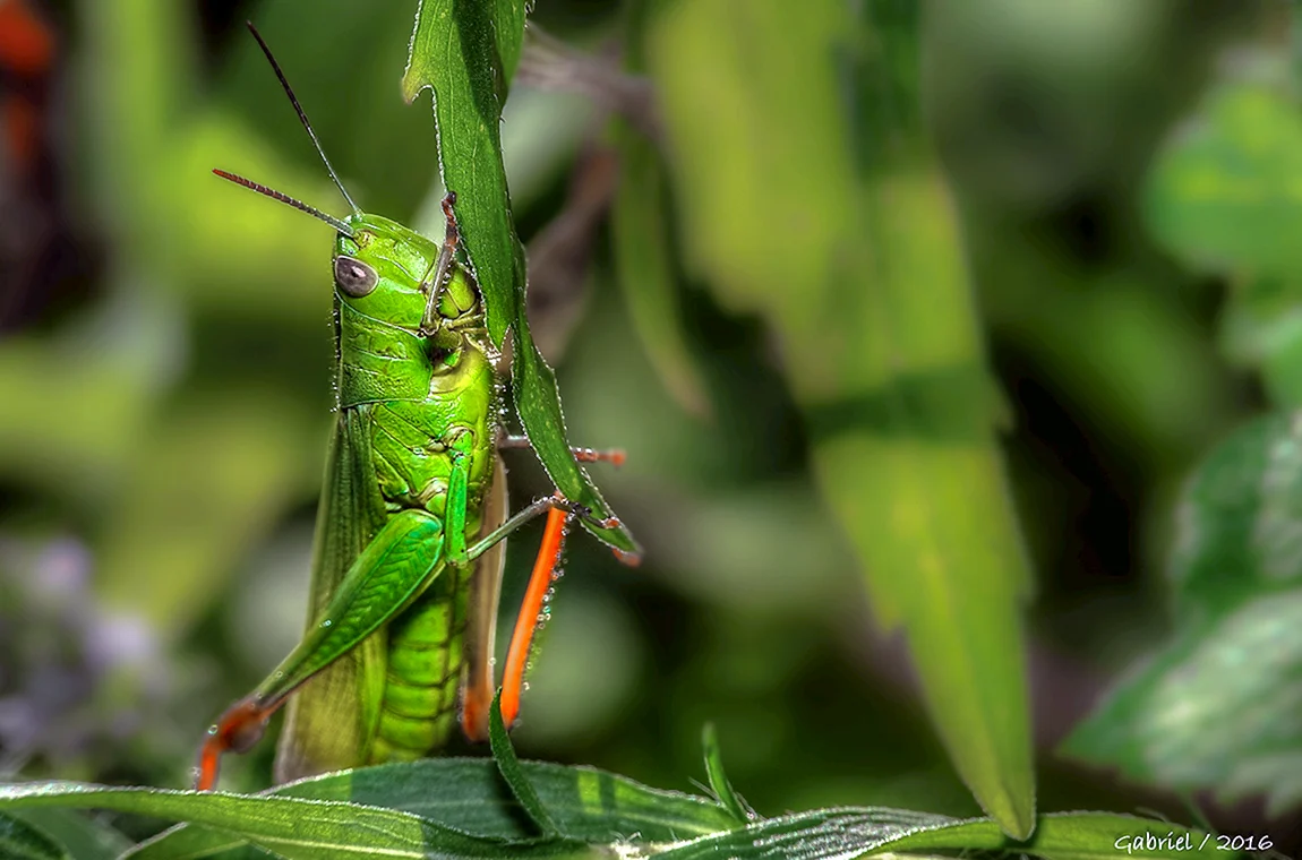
### Estimate the camera's range to the blurred leaf at (652, 271). I need it in cm. Answer in JSON.
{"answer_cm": 14.1}

### whether the green grasshopper at (404, 518) is farther from the viewer than the surface at (1081, 544)
Answer in JSON.
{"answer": false}

### I'm checking: the surface at (1025, 198) further than 10 cm from the camera? Answer in JSON.
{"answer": true}

### What's the depth of the surface at (380, 42) in this frame, in cm? Answer in JSON.
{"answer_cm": 17.0}

### depth of the surface at (288, 379)
I need it in cm. Answer in JSON.
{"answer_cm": 18.4}

### Any idea how far the blurred leaf at (652, 271) is from the green grasshopper at (404, 518), in cm? Answer in JSON.
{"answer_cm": 3.3}

